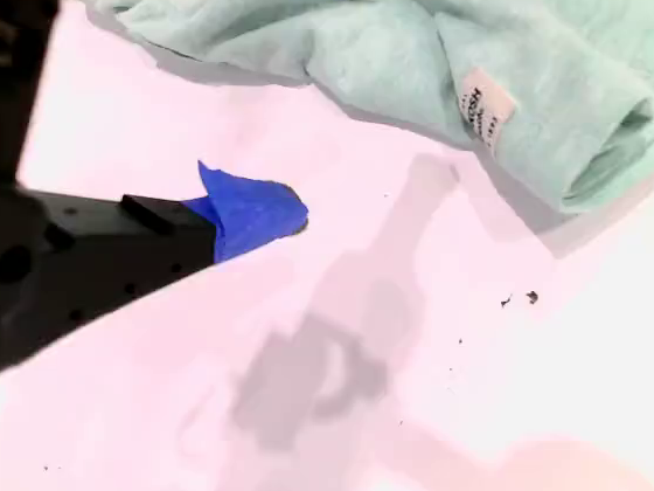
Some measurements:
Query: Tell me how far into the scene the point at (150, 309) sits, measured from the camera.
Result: 202 millimeters
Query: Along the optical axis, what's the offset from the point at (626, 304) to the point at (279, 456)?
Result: 31 millimeters
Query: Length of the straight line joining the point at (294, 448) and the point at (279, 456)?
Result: 7 millimeters
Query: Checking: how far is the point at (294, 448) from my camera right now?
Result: 160 millimeters
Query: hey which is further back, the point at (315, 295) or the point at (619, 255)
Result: the point at (315, 295)
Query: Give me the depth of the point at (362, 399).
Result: 153 millimeters
